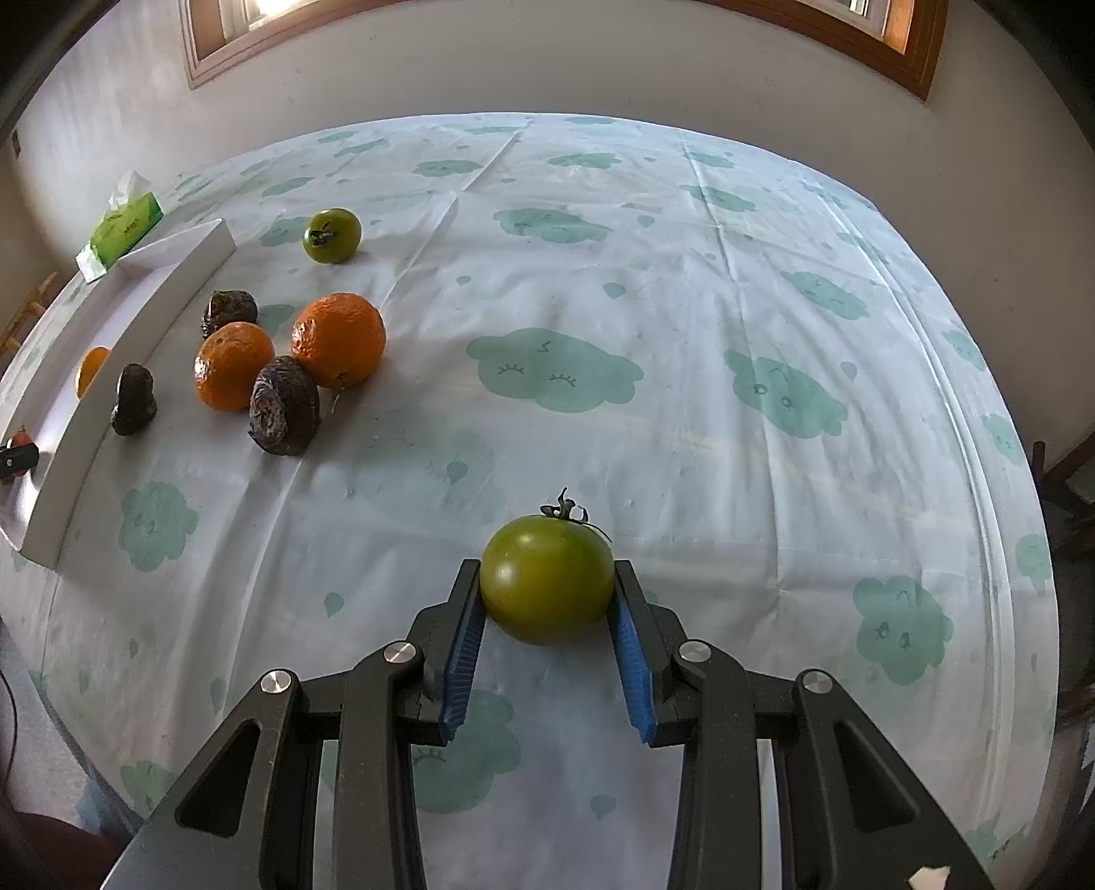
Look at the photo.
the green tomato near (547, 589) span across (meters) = 0.036
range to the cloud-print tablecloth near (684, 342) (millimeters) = 181
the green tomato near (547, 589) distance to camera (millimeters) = 97
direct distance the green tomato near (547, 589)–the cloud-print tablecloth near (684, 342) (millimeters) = 136
